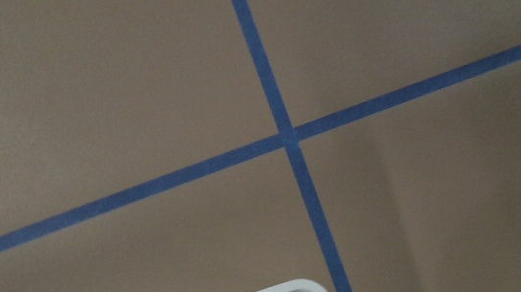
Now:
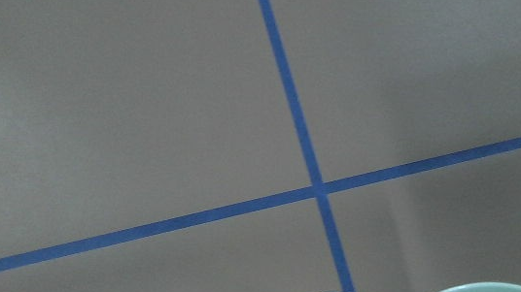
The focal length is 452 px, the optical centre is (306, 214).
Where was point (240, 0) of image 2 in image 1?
out of view
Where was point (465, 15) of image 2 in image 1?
out of view
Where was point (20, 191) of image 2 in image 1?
out of view
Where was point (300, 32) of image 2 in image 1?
out of view
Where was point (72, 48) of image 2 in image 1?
out of view
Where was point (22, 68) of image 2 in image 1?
out of view
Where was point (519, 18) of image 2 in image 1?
out of view
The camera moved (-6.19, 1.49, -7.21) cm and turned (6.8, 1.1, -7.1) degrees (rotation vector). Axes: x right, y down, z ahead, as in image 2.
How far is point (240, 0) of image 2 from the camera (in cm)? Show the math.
Match in image 1: out of view, so can't triangulate
Depth by eye ≈ 40.7 cm
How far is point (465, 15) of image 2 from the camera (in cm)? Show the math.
Match in image 1: out of view, so can't triangulate
Depth by eye ≈ 41.6 cm
